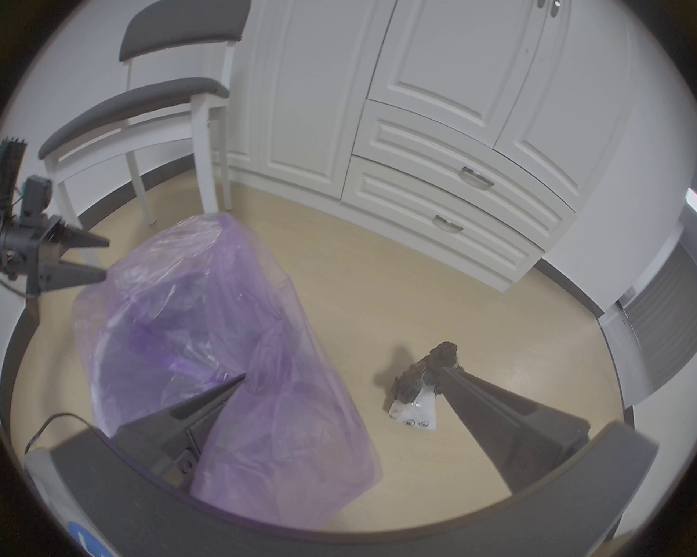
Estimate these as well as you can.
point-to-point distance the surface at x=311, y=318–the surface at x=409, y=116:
61.7cm
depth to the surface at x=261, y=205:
71.9cm
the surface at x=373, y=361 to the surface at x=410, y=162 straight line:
57.4cm
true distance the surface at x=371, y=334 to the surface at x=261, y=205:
66.6cm
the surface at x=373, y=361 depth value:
40.8cm
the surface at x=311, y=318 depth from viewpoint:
44.8cm
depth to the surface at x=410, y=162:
51.8cm
